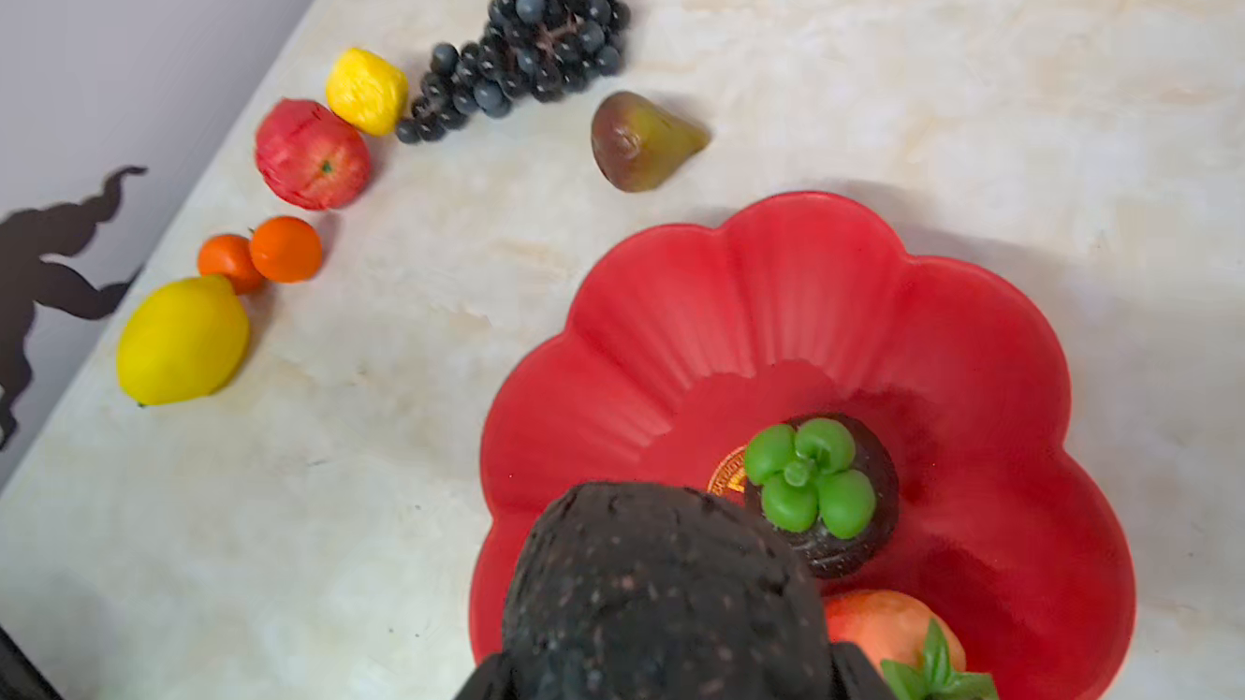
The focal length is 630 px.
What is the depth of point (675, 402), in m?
0.324
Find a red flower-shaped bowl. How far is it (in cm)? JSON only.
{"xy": [762, 319], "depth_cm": 31.1}
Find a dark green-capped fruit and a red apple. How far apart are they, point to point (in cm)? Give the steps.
Dark green-capped fruit: at (824, 491), depth ≈ 23.0 cm
Red apple: at (313, 159), depth ≈ 43.0 cm
Difference across the image ≈ 34.2 cm
Depth difference = 43.0 - 23.0 = 20.0 cm
Straight-line distance = √(difference across the image² + depth difference²) = √(34.2² + 20.0²) = 39.6 cm
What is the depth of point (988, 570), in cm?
24.2
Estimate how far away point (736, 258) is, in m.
0.303
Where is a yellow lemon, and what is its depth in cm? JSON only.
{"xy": [182, 346], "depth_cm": 41.2}
